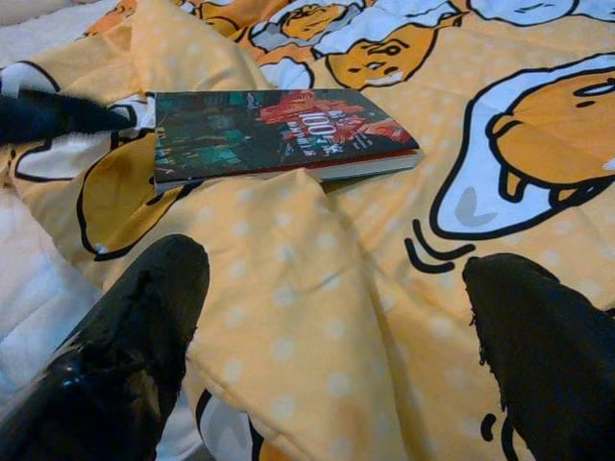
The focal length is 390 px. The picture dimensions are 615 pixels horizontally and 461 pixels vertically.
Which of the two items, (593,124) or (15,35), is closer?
(593,124)

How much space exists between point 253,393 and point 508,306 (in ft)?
0.479

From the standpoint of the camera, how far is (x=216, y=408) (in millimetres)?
233

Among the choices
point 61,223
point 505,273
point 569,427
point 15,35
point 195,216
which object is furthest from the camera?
point 15,35

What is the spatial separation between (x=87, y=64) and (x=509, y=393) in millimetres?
590

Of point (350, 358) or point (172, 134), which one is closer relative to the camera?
point (350, 358)

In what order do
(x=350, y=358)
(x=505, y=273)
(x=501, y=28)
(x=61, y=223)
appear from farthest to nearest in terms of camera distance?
(x=501, y=28), (x=61, y=223), (x=350, y=358), (x=505, y=273)

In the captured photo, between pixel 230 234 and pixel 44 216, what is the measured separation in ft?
0.596

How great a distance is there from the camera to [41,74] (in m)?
0.478

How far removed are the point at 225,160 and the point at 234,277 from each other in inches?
3.95

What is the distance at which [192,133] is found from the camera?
31.8 centimetres

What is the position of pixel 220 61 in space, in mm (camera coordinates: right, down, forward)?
(-90, -169, 396)

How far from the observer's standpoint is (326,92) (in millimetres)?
391

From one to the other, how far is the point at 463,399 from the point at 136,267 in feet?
0.618

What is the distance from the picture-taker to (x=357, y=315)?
0.211 metres

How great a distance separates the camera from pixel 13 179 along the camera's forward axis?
34.4cm

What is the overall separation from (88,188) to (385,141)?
23.2 cm

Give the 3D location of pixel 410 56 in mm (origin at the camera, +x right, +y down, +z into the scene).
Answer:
(114, -191, 432)

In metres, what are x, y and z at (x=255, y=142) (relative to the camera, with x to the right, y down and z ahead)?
(-0.042, -0.068, 0.309)

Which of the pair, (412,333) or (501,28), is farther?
(501,28)

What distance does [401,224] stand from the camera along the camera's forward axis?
0.899 feet

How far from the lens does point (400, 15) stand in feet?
1.669

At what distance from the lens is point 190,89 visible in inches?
15.35
